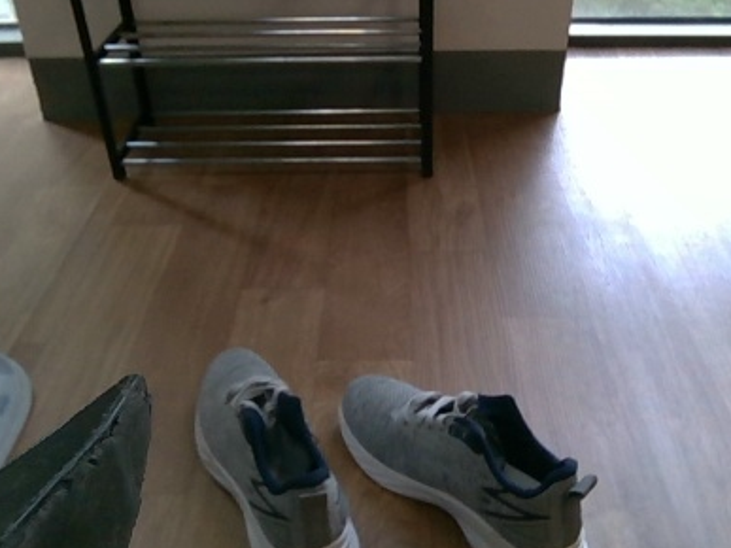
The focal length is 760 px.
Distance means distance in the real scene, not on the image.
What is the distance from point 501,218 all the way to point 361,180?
24.3cm

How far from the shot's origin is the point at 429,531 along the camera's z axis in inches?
26.45

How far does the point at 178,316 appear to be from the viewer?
91.6 cm

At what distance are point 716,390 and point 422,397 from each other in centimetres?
33.0

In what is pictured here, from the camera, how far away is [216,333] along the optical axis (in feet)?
2.91

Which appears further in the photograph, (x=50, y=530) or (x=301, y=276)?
(x=301, y=276)

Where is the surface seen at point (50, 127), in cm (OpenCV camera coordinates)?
(-58.7, -27.5, 141.5)

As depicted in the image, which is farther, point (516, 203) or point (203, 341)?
point (516, 203)

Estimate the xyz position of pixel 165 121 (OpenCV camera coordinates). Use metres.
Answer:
(-0.371, -0.284, 1.403)

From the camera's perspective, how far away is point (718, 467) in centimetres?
70.6

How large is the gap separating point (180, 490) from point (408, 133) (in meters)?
0.80

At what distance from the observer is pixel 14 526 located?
73 millimetres

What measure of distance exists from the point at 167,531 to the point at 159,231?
0.51 m

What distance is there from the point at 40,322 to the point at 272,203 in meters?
0.37

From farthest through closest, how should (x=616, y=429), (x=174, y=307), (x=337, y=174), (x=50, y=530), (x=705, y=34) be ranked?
(x=705, y=34), (x=337, y=174), (x=174, y=307), (x=616, y=429), (x=50, y=530)

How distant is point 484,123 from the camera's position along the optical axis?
135.9 centimetres

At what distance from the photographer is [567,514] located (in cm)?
60.3

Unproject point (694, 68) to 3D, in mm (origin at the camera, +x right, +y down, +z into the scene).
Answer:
(704, -439, 1551)

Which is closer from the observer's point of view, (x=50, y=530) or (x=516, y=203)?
(x=50, y=530)

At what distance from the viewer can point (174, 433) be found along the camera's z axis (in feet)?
2.50

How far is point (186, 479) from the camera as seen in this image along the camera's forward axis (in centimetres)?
72.4

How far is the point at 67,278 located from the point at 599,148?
854mm

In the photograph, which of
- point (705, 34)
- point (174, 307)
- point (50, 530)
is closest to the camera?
point (50, 530)
